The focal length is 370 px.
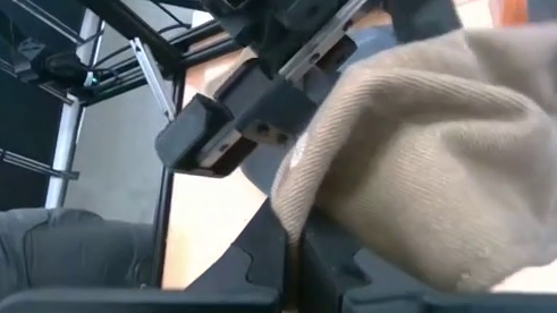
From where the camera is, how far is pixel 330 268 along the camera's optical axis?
0.221ft

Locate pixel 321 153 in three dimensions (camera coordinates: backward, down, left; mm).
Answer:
(-93, -1, -10)

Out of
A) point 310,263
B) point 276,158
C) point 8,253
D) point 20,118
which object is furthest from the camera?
point 20,118

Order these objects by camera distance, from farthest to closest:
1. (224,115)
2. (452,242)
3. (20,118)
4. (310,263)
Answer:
(20,118) → (224,115) → (452,242) → (310,263)

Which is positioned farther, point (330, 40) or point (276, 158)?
point (276, 158)

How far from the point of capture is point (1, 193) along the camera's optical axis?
75.15 inches

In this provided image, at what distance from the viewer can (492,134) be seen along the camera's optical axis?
108mm

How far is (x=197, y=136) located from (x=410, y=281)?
0.382 ft

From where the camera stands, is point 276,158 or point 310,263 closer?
point 310,263

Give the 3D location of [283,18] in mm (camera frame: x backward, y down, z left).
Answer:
(-155, -58, -2)

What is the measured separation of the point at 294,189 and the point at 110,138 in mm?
2281

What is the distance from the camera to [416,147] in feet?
0.34

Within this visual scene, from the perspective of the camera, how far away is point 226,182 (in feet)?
1.78

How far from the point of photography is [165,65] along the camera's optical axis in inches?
26.00

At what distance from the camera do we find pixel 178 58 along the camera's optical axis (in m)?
0.67

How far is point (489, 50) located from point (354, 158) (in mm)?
64

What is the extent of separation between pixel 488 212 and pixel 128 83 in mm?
740

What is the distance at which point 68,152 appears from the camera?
2266 millimetres

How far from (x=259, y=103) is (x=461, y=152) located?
7.9 centimetres

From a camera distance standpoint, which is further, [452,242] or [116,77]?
[116,77]

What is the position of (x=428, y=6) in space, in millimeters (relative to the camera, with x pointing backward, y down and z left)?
(-158, -62, -62)

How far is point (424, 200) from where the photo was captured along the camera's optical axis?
0.10m

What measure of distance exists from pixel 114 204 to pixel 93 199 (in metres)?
0.19
